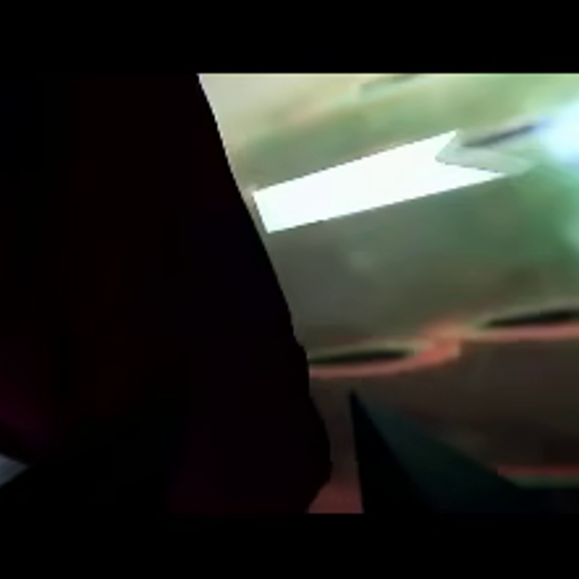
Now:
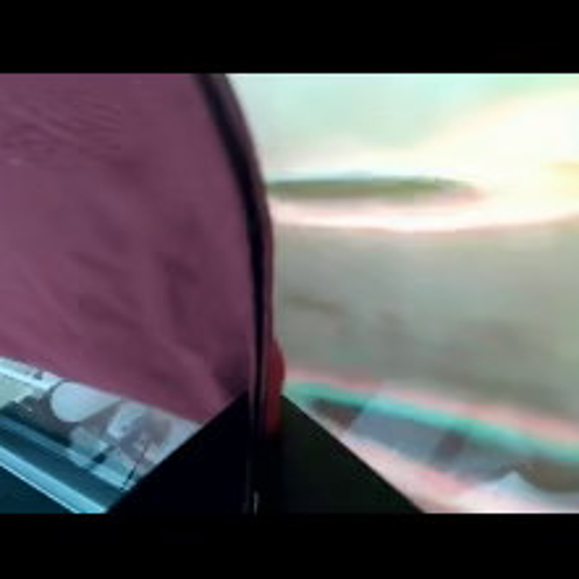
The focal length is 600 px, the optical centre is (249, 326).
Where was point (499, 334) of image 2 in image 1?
[523, 424]
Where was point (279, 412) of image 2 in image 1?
on the gripper
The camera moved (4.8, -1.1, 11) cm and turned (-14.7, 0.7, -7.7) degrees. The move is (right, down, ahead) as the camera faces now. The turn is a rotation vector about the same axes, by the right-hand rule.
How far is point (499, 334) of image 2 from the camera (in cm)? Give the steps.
In image 1: (523, 424)
Lens distortion: small
Corrected for the turn = (523, 424) rotated by (14.7, -0.7, 7.7) degrees = (505, 304)
Shift in y = 304 - 334 = -30 px
Pixels from centre = 304 - 326 = -22 px
Depth = (focal length * move down - pixels from centre * move ahead) / shift = (600 * (-1.1) - (-22) * 11) / (-30) = (-660 - (-242)) / (-30) = -418 / (-30) = 13.9 cm
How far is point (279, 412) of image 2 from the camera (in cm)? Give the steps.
In image 1: it moves with the camera, so can't triangulate
Depth by eye ≈ 14.6 cm
